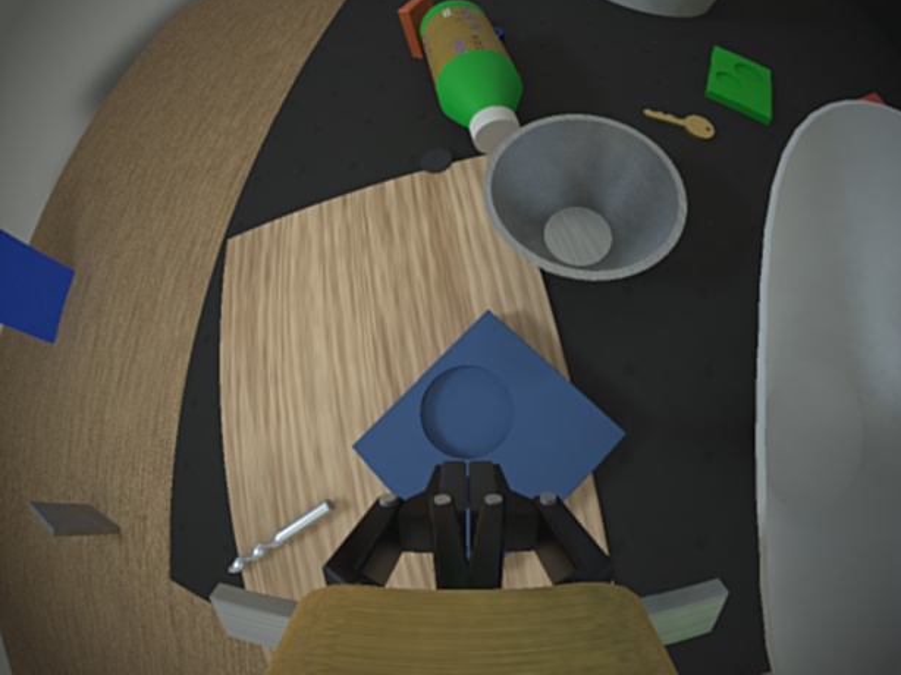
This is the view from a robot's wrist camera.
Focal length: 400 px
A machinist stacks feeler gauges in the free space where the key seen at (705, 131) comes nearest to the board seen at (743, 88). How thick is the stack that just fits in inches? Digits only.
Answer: 1.4
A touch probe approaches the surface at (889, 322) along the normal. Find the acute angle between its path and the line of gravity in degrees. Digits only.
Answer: 58
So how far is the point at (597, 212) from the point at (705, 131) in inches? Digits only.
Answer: 4.9
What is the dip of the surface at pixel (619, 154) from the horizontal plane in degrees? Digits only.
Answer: 63
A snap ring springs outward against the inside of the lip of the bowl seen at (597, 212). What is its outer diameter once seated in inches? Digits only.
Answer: 3.6
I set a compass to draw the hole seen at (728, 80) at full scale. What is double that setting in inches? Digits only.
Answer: 1.0
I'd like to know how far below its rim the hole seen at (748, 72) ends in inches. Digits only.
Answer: 0.2
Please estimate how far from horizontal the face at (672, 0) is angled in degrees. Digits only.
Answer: 74
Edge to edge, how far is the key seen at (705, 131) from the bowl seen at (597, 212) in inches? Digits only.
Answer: 3.6
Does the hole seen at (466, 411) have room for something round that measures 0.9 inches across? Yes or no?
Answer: Yes
